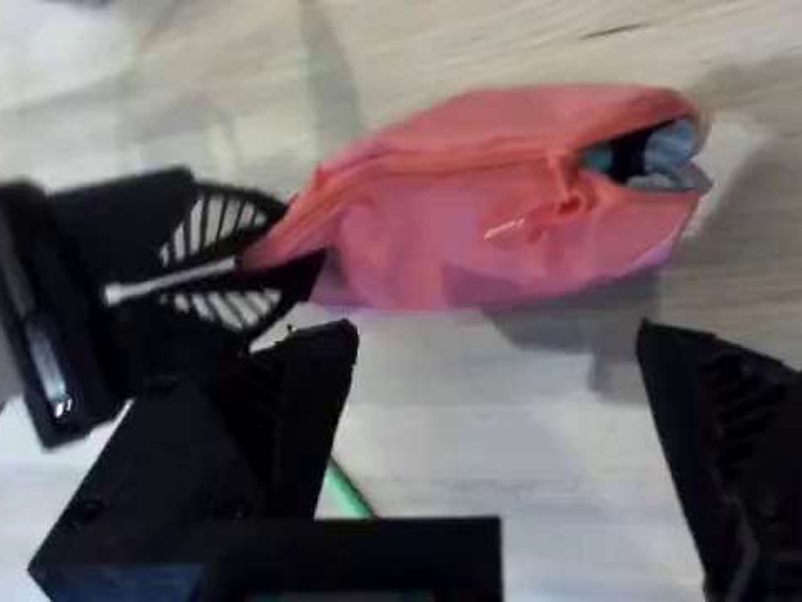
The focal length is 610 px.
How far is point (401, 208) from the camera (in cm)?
26.8
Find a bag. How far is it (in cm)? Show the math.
Location: (470, 209)
Edges: (286, 211), (709, 180)
Apparent size = √((709 - 286)² + (211 - 180)²) = 424 px
Actual size ≈ 18.7 cm
Depth = focal length × actual size / apparent size = 610 × 18.7 / 424 = 26.9 cm
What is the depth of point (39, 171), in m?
0.45
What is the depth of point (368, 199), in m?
0.27
